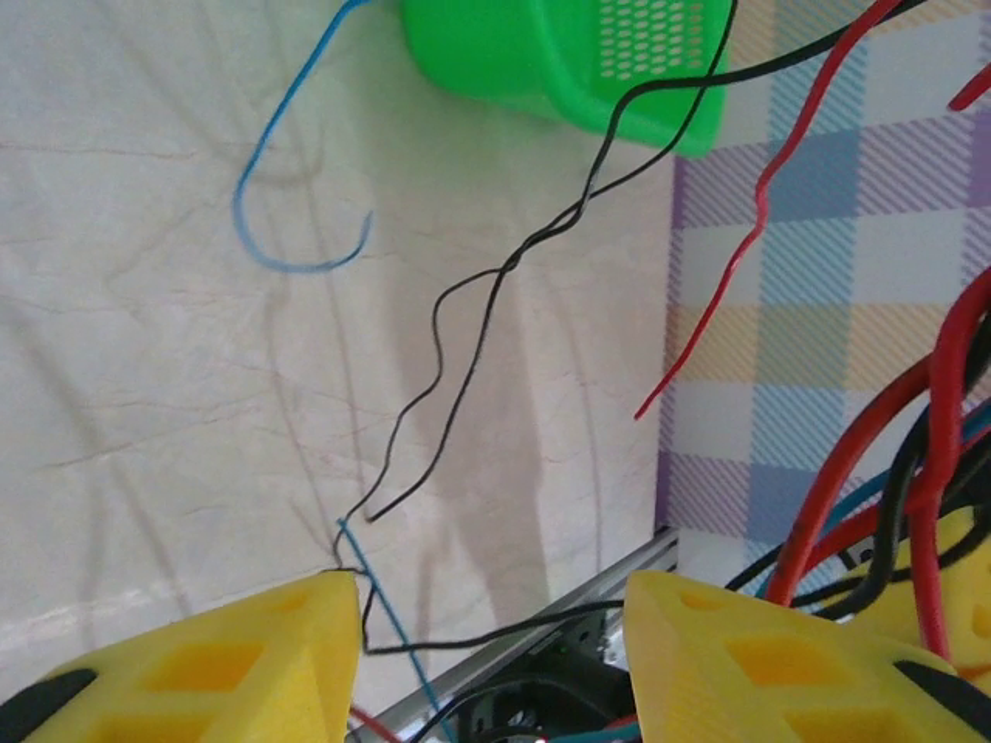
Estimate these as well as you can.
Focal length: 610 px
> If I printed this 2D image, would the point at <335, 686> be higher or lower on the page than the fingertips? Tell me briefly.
In the 2D image, the point at <335, 686> appears lower than the fingertips.
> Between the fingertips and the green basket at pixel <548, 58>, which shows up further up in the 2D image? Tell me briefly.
The green basket at pixel <548, 58> is further up in the 2D image.
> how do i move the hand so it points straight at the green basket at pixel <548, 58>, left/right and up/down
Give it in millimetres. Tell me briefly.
Just 25 millimetres right and 80 millimetres up.
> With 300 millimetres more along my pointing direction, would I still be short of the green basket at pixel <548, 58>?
no
